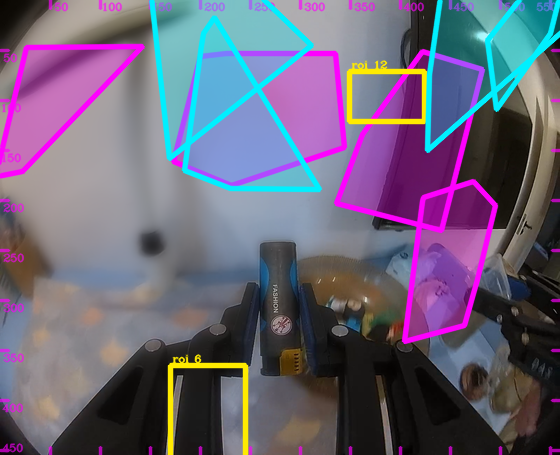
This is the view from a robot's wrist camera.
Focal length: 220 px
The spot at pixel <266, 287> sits 11.9 centimetres from the camera.
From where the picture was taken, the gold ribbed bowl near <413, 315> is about 30.0 centimetres away.
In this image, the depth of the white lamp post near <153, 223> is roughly 25.7 centimetres.
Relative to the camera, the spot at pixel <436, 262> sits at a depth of 47.2 centimetres.
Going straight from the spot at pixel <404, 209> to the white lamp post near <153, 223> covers 39.2 centimetres.
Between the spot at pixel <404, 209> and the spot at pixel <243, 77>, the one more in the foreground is the spot at pixel <243, 77>.
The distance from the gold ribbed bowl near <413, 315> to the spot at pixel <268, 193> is 33.1 centimetres.
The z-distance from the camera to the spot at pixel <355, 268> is 38.0 centimetres.
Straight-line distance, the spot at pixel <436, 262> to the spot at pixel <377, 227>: 32.3 centimetres.
